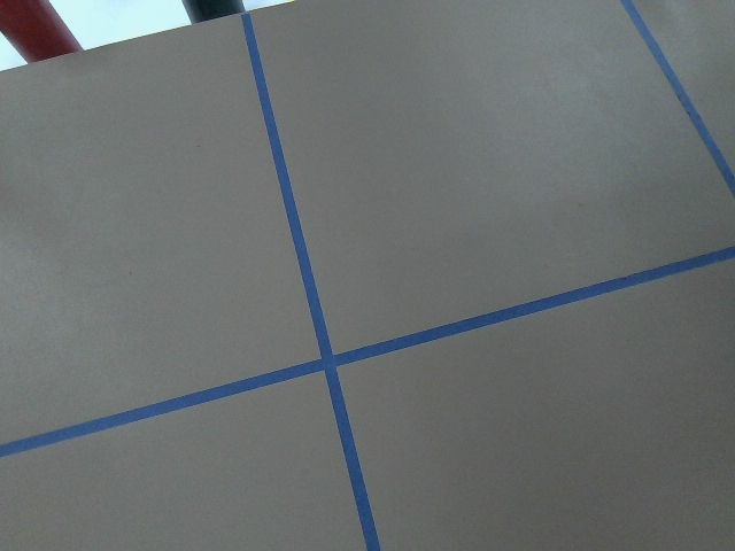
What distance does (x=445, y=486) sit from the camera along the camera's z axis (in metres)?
0.42

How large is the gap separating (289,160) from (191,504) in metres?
0.32

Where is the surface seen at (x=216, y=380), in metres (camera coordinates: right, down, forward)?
(-0.128, 0.086, 0.450)

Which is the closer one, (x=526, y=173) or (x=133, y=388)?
(x=133, y=388)

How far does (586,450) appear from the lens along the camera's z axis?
42.1cm

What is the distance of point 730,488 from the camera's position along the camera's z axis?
0.41 m

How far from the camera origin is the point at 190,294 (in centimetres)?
47.7

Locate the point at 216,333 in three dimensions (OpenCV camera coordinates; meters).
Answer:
(-0.132, 0.048, 0.464)

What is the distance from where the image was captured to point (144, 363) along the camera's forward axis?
0.46 metres

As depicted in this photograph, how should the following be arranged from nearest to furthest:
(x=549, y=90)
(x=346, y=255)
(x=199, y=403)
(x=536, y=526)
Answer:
(x=536, y=526) → (x=199, y=403) → (x=346, y=255) → (x=549, y=90)

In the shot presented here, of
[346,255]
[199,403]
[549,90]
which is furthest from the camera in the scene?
[549,90]

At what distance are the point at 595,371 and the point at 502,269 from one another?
0.374 feet

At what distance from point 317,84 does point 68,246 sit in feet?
0.94

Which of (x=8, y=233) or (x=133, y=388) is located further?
(x=8, y=233)

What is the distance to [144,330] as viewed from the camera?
468 mm

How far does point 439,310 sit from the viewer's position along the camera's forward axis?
1.518ft

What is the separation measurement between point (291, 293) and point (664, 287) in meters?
0.33

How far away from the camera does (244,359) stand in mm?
455

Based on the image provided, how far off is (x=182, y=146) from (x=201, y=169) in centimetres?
3.5

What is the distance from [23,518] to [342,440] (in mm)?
259

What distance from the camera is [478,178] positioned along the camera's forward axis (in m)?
0.51

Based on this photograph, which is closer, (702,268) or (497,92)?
(702,268)

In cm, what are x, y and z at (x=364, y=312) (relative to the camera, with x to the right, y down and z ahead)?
(-0.3, 3.0, 46.5)
